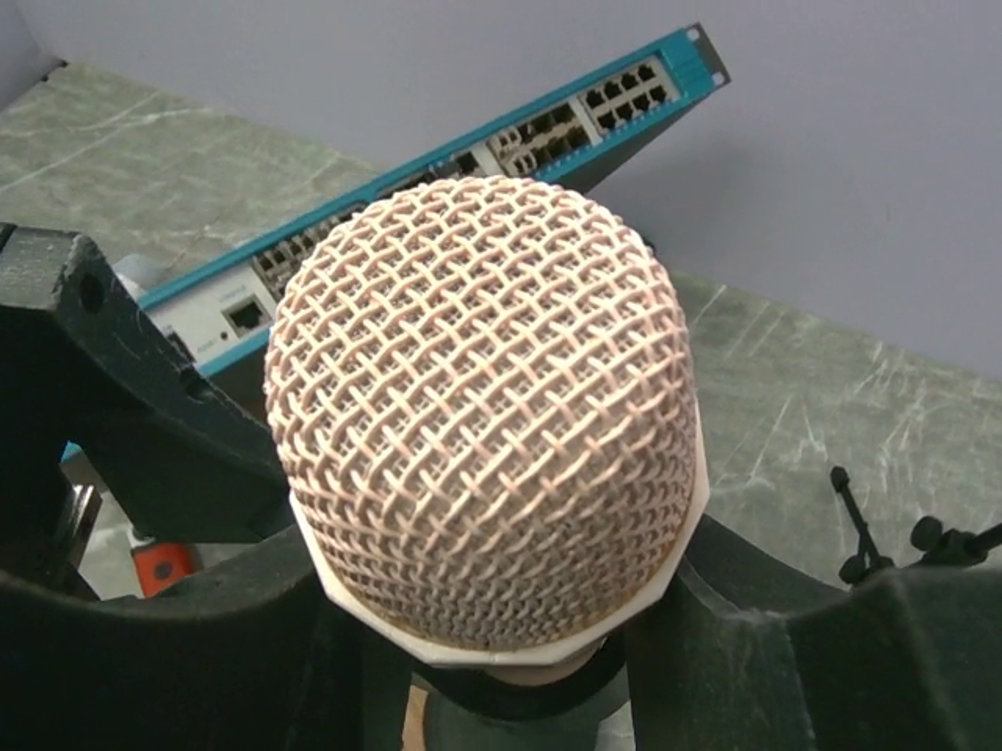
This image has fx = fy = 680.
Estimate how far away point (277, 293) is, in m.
0.304
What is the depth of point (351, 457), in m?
0.068
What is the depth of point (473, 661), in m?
0.082
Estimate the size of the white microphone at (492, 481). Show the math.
True size ≈ 5.9 cm
Opposite edges: (451, 180), (517, 665)
Size in pixels = √((517 - 451)² + (665 - 180)²) = 489 px
